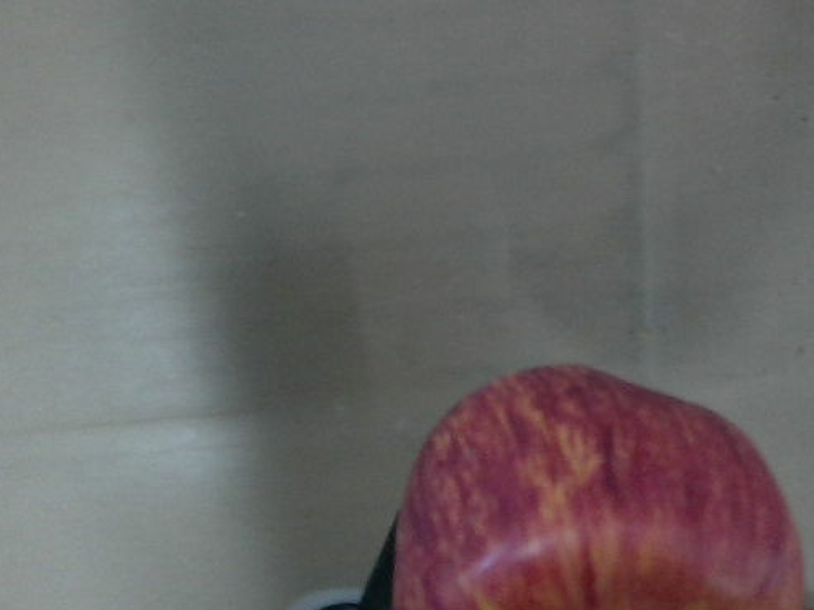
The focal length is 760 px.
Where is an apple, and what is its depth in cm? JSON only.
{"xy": [597, 545], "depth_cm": 9.7}
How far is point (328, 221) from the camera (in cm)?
20.5
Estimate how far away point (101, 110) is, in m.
0.199
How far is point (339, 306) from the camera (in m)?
0.210
